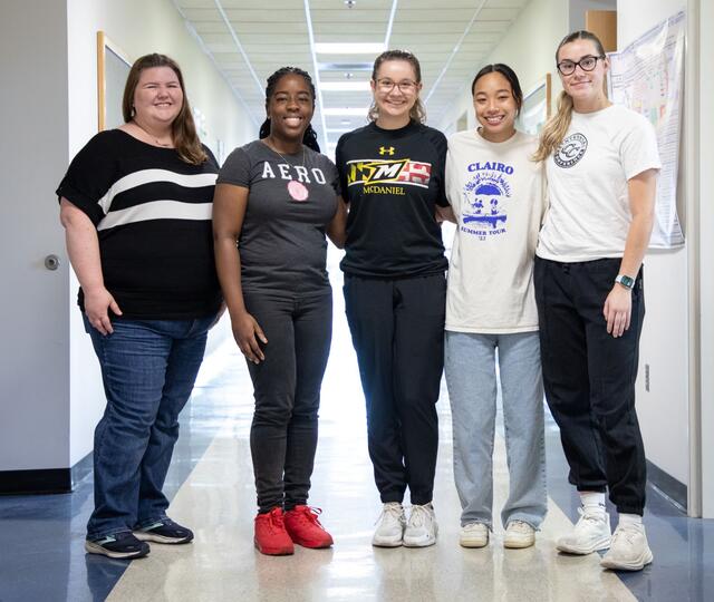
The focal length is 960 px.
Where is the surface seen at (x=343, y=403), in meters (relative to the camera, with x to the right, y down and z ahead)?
(-0.08, 0.62, 5.86)

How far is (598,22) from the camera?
456cm

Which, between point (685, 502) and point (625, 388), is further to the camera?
point (685, 502)

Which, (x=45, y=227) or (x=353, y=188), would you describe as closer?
(x=353, y=188)

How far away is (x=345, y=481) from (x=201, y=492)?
1.88 ft

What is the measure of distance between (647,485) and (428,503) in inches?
48.5

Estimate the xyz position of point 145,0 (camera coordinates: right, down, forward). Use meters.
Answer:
(-1.28, -1.82, 5.82)

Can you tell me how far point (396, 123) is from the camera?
2.88 m

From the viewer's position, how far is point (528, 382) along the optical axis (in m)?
2.87

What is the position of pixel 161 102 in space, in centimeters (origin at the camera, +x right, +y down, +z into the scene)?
(-57, -58, 281)

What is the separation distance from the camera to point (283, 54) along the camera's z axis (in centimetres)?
882

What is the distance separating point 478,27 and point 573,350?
564 centimetres

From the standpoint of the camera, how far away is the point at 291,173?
9.27ft

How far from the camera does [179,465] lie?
13.4 ft

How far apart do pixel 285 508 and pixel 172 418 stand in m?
0.45

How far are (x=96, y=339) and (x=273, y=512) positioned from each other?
74cm

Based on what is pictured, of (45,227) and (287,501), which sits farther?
(45,227)

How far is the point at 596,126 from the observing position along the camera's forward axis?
8.87 ft

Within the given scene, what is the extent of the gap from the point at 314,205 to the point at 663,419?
1.76 metres

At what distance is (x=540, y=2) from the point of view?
6.61 m

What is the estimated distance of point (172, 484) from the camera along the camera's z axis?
12.4ft
